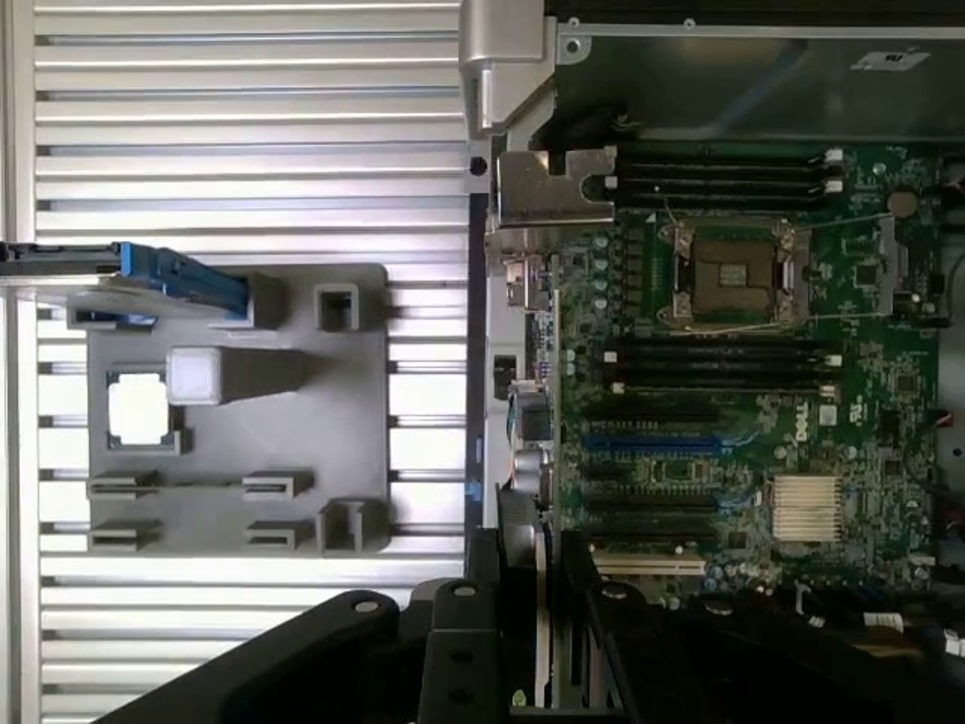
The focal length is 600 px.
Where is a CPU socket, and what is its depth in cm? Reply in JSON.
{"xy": [739, 267], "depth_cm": 40.0}
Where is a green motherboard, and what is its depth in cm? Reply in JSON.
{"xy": [742, 332], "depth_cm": 40.1}
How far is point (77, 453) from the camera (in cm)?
43.5
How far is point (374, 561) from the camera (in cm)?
43.1
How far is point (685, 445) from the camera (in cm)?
40.4
